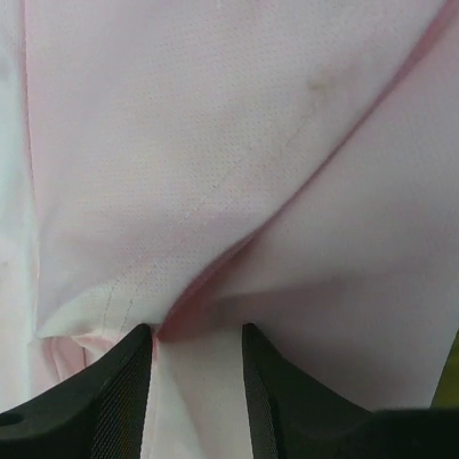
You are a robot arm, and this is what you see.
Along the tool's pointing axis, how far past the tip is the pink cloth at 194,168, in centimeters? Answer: Estimated 2.6 centimeters.
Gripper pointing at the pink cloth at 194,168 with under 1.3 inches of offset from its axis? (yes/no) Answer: No
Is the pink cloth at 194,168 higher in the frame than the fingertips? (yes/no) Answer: Yes.
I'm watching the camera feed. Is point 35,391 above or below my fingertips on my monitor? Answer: In the camera image, point 35,391 is below the fingertips.
